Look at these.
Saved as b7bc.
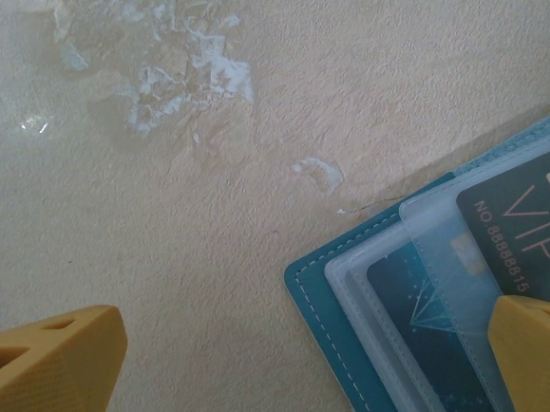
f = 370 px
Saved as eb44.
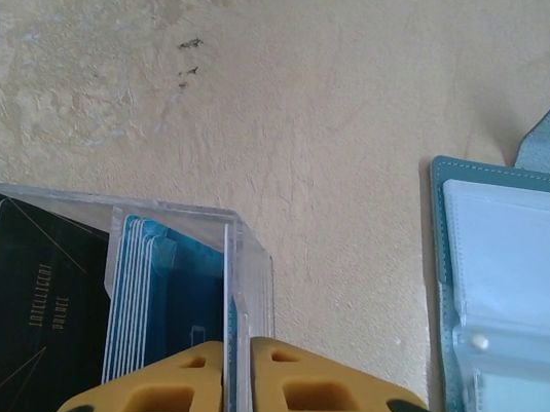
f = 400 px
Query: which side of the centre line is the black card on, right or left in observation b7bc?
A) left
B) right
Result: B
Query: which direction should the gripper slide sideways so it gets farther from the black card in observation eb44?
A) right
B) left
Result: A
